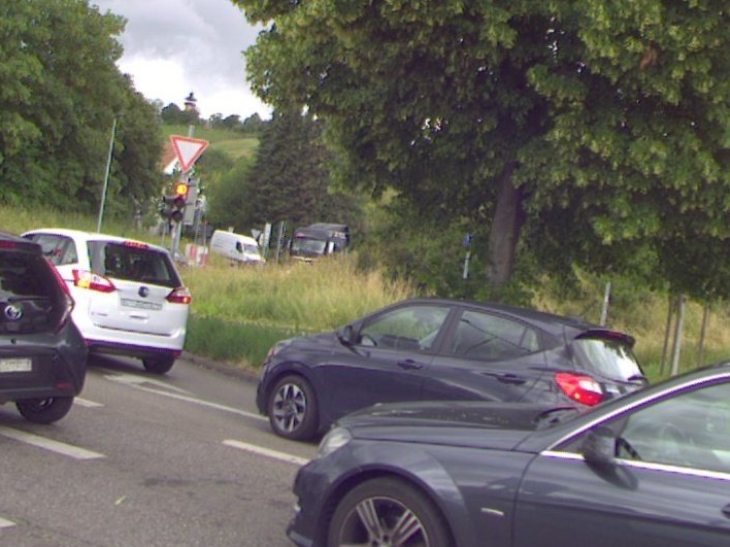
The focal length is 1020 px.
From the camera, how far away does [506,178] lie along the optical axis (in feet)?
46.2

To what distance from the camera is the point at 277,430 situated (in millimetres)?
9365

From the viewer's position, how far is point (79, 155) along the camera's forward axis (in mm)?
68213

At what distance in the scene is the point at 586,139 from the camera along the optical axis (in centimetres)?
1071

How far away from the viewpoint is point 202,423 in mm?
9193

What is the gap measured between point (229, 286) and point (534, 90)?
18275 mm

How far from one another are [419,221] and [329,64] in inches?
111

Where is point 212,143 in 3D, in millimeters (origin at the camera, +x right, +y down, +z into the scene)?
(-3271, -2679, 21658)

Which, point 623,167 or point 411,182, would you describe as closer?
point 623,167

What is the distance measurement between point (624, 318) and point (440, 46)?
22381 mm

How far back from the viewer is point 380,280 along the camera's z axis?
27901 millimetres

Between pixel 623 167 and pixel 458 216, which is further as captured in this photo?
pixel 458 216

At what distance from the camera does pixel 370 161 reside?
15.8 metres

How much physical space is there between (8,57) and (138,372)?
53.0 m

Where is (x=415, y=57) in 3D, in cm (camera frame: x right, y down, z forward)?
(52, -223, 1084)

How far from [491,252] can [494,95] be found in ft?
9.21

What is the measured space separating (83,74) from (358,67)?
191 feet

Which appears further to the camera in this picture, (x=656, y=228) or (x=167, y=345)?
(x=167, y=345)

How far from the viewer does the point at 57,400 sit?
25.3 ft

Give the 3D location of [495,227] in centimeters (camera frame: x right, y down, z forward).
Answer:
(180, -62, 1421)

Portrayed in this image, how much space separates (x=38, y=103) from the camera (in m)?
62.4

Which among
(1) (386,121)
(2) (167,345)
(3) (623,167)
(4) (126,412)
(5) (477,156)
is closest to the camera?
(4) (126,412)

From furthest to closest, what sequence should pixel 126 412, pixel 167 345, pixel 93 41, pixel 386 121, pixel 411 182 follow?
pixel 93 41, pixel 411 182, pixel 386 121, pixel 167 345, pixel 126 412
